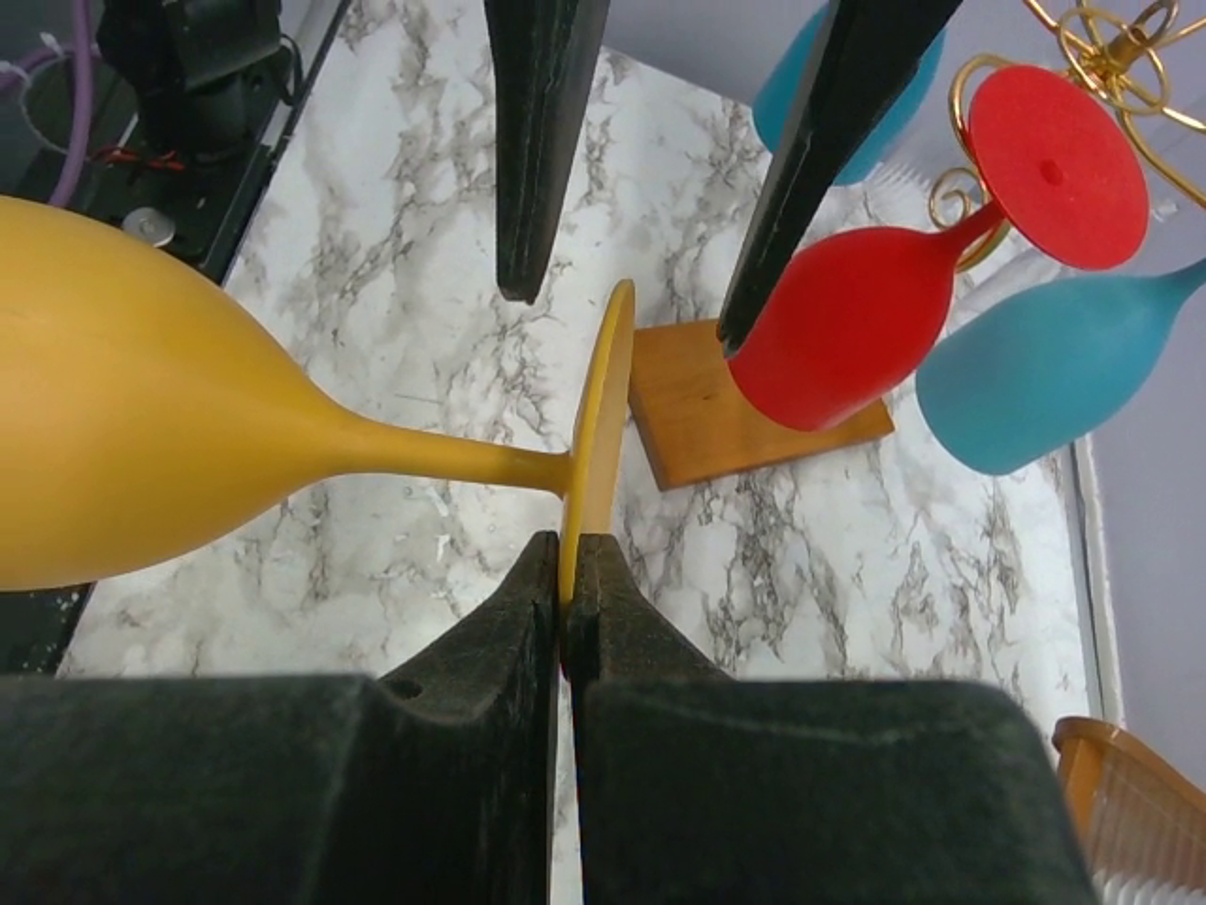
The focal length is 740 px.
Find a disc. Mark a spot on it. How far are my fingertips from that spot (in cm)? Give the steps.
Where the fingertips would meet: pixel (572, 547), depth ≈ 14.9 cm
Disc: pixel (1058, 161), depth ≈ 24.6 cm
Forward = object depth - fingertip depth = 24.6 - 14.9 = 9.7 cm
Right of the fingertips ≈ 15.8 cm
Down from the fingertips ≈ -11.7 cm
Total distance = √(forward² + right² + down²) = √(9.7² + 15.8² + (-11.7)²) = 21.9 cm
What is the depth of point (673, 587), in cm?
50.8
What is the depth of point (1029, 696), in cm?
57.5
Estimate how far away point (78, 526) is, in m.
0.126
